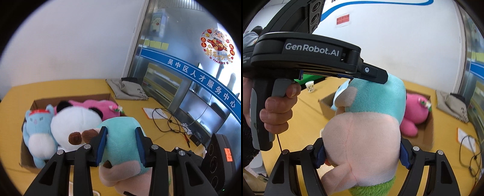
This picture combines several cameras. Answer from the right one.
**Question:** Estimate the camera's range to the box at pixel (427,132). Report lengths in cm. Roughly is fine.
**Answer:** 27 cm.

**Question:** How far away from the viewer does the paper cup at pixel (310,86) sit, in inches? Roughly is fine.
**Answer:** 24 in.

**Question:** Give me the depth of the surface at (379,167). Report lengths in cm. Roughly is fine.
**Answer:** 6 cm.

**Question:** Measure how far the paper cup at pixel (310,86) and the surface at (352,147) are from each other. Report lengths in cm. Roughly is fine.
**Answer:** 69 cm.

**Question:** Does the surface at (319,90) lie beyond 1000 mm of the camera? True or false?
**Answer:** False.

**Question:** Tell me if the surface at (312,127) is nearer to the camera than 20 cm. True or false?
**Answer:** False.

